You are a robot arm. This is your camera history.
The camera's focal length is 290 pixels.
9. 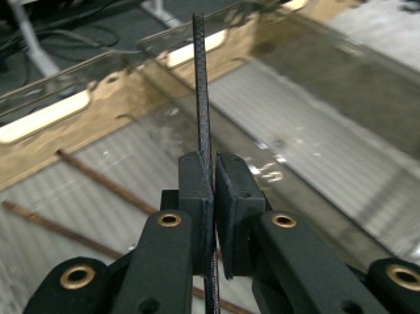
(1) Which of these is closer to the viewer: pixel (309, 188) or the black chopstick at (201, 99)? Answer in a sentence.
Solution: The nearer one is the black chopstick at (201, 99).
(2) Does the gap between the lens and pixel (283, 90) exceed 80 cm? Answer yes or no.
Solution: No
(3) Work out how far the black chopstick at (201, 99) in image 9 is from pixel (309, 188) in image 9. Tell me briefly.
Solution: Around 9.6 cm, point to point.
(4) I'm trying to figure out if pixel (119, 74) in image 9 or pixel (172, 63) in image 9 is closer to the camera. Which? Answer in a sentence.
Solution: It looks like pixel (119, 74) in image 9 is nearer.
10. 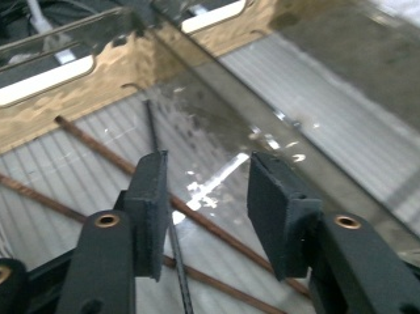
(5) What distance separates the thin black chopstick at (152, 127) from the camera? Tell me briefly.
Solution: 24.4 cm.
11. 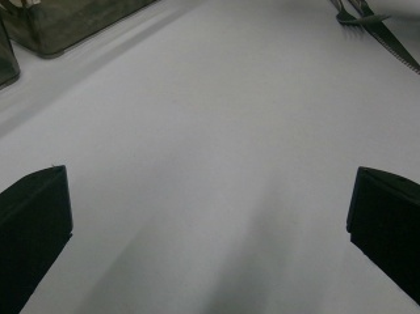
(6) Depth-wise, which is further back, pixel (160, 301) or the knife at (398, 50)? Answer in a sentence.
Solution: That would be the knife at (398, 50).
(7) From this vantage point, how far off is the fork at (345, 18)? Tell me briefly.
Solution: Maybe 30.5 cm.
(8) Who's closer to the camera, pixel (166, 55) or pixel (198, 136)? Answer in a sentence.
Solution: Pixel (198, 136) is closest.
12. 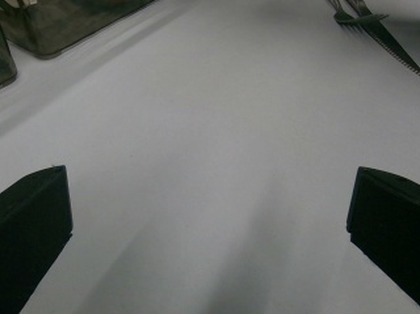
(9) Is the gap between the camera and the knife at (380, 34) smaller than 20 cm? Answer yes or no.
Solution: No
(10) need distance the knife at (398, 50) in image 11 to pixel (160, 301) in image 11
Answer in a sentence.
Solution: It comes to 30.3 cm.
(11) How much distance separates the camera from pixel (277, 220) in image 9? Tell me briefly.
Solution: Looks like 7.4 cm.
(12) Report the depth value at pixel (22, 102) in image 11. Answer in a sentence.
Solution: It's about 15.9 cm away.
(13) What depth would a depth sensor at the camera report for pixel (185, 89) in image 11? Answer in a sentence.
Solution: Its depth is about 19.4 cm.
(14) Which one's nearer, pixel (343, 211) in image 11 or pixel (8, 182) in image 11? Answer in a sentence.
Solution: The closer one is pixel (8, 182) in image 11.
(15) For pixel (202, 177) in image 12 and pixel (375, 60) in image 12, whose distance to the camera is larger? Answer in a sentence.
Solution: It's pixel (375, 60) in image 12.
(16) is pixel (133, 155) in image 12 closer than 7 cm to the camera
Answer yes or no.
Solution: No
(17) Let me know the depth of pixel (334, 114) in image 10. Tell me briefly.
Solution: Estimated at 28.2 cm.
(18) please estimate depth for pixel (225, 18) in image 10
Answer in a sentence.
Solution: The camera is 29.2 cm from pixel (225, 18) in image 10.
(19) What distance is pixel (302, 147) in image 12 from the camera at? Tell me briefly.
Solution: 18.1 cm from the camera.
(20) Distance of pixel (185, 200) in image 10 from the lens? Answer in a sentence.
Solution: I'd say 21.2 cm.
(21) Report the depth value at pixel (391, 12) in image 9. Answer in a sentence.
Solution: It's 37.7 cm away.
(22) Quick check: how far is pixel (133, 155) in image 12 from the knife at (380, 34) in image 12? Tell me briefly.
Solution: Somewhere around 28.1 cm.
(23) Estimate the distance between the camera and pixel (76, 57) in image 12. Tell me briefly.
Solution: Close to 19.5 cm.
